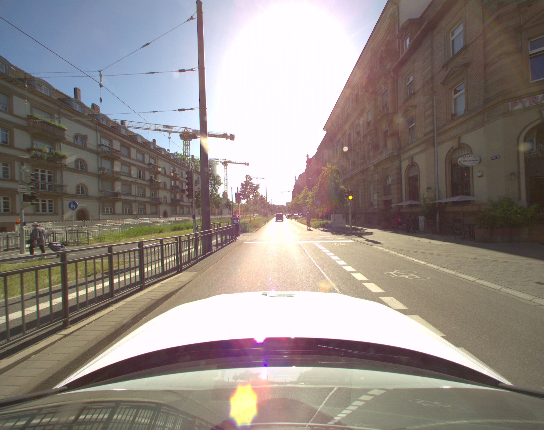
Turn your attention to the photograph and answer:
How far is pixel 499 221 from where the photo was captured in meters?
8.65

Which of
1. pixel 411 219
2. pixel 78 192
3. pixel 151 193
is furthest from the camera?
pixel 151 193

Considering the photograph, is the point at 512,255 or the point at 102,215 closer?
the point at 512,255

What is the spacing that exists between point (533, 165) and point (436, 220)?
15.3 ft

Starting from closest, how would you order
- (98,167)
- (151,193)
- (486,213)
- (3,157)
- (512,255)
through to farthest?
(512,255) < (486,213) < (3,157) < (98,167) < (151,193)

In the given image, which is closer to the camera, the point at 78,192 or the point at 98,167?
the point at 78,192

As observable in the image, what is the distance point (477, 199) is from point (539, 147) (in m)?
3.35

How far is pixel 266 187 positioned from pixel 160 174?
2706cm

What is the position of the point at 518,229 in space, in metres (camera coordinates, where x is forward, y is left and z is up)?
(8.87, -10.57, -0.69)

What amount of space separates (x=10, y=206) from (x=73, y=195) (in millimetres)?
5741

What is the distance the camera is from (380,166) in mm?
20380

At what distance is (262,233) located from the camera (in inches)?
664

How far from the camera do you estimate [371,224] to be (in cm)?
2163

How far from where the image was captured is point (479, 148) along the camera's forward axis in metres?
10.4

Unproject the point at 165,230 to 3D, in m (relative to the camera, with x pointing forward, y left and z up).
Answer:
(21.77, 11.82, -1.72)

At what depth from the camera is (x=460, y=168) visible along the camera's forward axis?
11.6 m

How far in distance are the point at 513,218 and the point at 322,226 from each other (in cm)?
1460

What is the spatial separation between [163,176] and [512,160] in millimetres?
50450

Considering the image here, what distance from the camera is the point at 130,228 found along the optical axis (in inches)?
707

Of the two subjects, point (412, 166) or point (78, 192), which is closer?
point (412, 166)

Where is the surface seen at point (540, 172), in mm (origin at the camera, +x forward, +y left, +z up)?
(9712, -12622, 1941)

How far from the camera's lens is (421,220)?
1400 centimetres

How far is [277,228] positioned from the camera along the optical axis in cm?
2322
